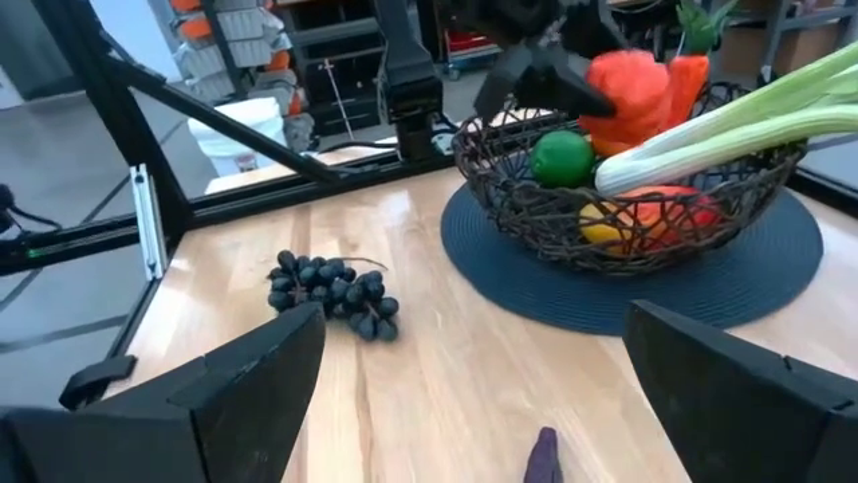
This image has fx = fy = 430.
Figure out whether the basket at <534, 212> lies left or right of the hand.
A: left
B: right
B: right
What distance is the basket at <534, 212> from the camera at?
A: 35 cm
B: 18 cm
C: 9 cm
A: 35 cm
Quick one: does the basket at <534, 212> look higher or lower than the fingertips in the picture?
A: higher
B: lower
A: higher
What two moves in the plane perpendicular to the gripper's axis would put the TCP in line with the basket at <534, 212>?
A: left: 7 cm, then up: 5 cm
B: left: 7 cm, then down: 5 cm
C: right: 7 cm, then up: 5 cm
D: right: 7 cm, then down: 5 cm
D: right: 7 cm, then down: 5 cm
